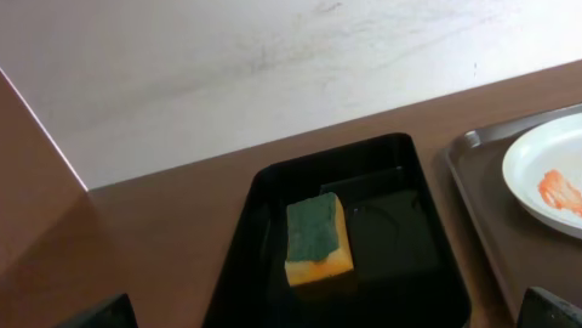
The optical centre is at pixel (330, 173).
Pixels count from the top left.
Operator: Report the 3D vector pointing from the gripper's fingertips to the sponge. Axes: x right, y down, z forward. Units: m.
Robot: [-0.007, 0.038, 0.237]
